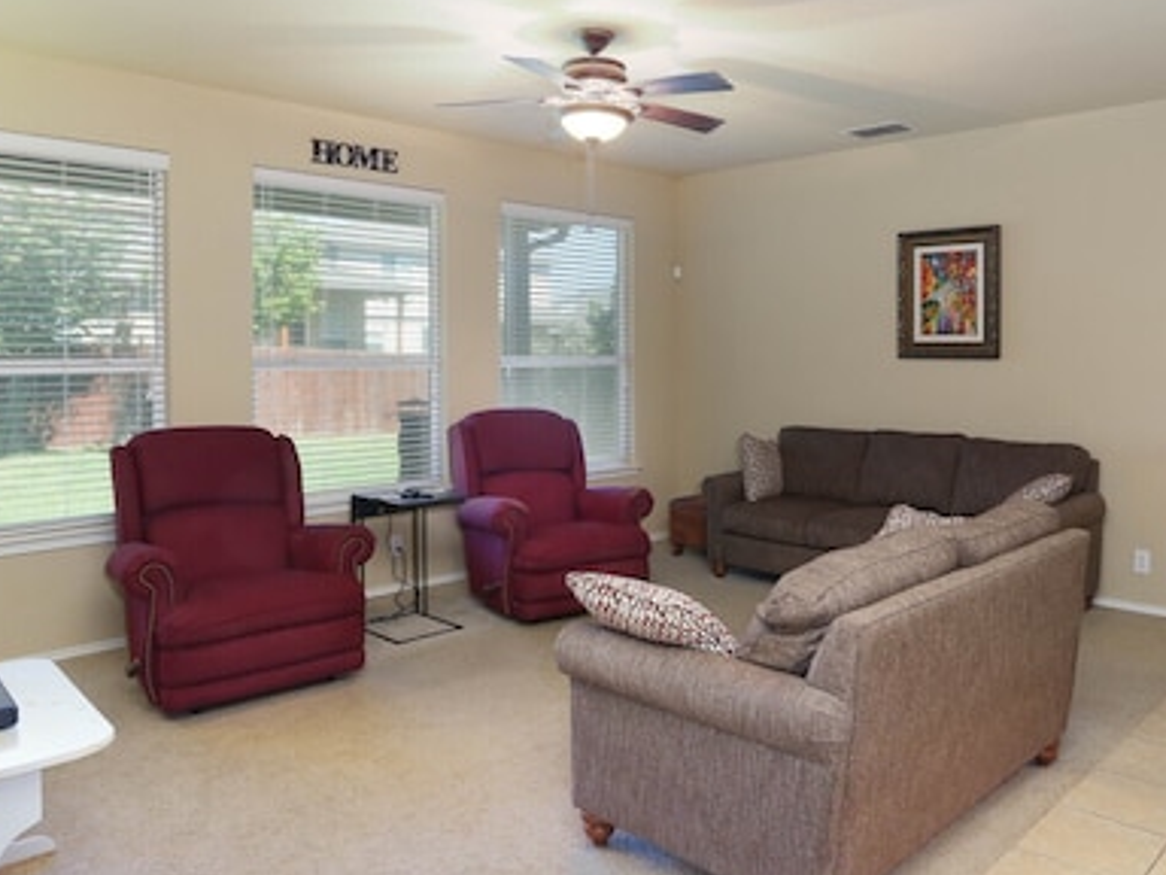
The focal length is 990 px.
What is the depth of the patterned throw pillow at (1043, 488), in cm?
417.4
